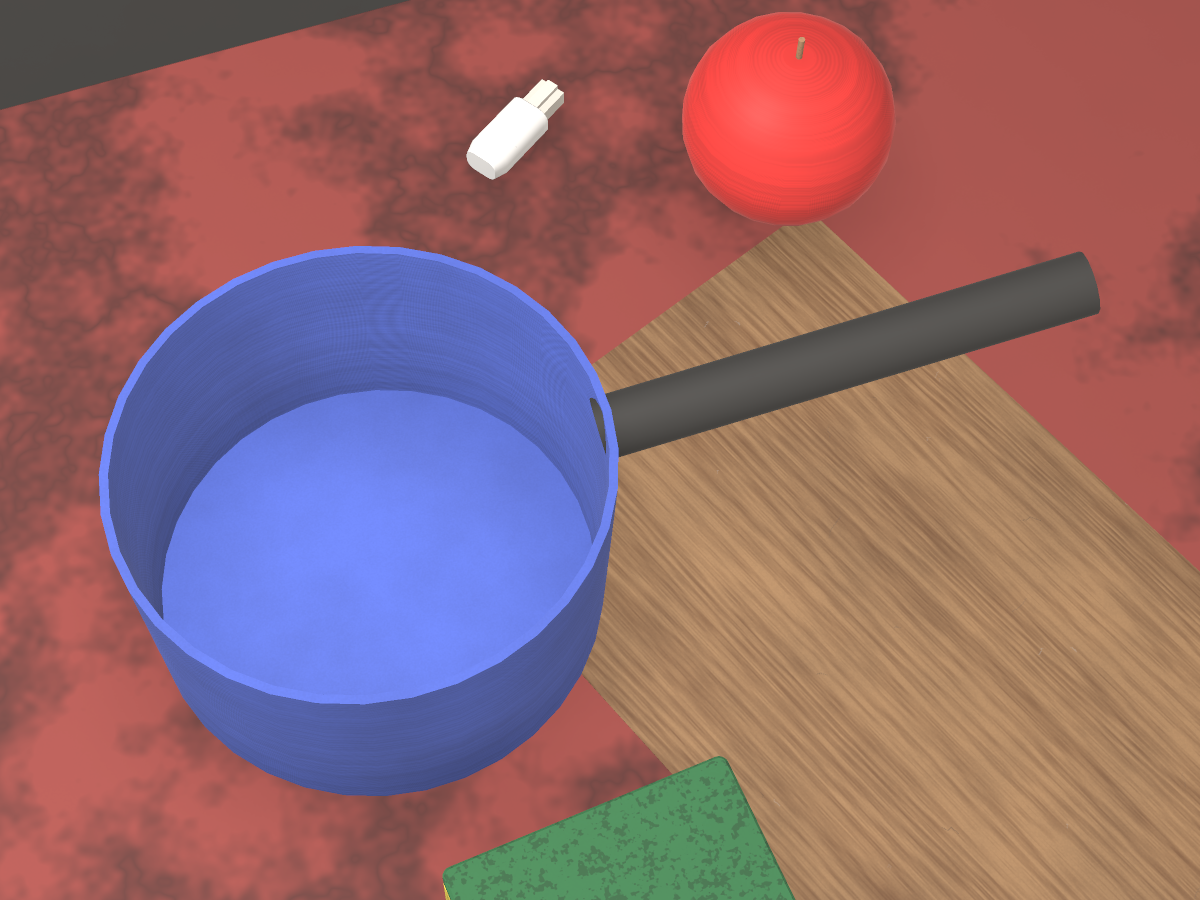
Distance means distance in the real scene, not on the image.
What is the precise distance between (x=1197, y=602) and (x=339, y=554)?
1.045 feet

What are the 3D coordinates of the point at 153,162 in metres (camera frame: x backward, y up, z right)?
(-0.844, 0.118, -0.184)

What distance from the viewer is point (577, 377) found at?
0.703 m

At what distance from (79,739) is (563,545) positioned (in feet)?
0.613

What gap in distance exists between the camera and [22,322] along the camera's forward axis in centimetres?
80.6

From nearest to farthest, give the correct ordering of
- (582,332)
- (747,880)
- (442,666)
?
(747,880)
(442,666)
(582,332)

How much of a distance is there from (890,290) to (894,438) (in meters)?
0.068

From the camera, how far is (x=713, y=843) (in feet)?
2.240

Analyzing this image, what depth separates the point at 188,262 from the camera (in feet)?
2.694

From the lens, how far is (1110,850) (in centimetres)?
71.5

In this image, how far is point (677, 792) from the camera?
0.691 meters

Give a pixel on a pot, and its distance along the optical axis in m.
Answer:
[427, 494], 0.770 m

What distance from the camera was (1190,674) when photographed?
0.747m

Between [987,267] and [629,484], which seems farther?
[987,267]

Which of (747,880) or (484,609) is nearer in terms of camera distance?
(747,880)

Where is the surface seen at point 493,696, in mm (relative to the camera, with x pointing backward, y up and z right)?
(-664, -80, -35)

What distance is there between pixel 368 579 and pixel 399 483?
4.1 centimetres

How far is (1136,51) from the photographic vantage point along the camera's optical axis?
0.884 metres
